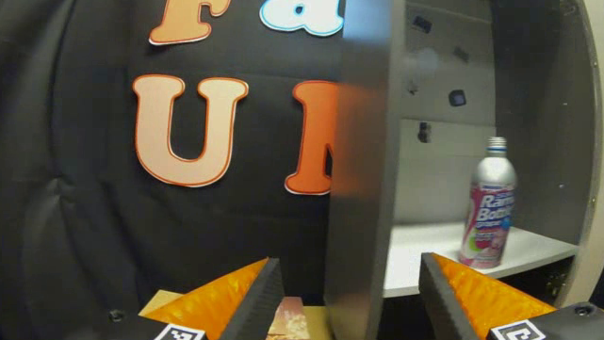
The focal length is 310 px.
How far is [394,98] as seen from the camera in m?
0.266

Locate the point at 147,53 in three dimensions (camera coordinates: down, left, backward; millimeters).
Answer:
(-333, 433, -683)

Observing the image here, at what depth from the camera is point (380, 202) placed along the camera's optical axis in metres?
0.286

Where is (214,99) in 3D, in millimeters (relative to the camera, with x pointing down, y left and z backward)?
(-188, 219, -698)

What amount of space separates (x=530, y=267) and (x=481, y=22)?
0.627 meters

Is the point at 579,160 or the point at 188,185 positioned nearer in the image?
the point at 579,160

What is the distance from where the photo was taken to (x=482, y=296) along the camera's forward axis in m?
0.097

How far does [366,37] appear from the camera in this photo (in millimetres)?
365

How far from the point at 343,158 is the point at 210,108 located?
0.388 metres

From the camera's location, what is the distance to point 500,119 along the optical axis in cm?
55.6

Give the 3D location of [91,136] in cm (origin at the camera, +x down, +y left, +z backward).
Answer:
(-7.7, 59.8, -69.7)

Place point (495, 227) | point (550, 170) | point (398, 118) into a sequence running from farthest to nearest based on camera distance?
1. point (550, 170)
2. point (495, 227)
3. point (398, 118)

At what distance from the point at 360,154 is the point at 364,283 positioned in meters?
0.181

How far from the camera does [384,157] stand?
27.7cm

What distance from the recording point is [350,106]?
0.458m

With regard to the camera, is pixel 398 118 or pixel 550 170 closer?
pixel 398 118

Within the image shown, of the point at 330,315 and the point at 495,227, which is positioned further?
the point at 330,315

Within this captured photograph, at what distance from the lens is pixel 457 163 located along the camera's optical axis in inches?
22.79

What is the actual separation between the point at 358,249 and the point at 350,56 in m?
0.354

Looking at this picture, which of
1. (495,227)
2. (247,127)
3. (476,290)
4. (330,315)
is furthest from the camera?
(247,127)

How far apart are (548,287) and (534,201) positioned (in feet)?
0.649

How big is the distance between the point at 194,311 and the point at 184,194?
26.55 inches

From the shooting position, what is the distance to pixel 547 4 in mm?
345
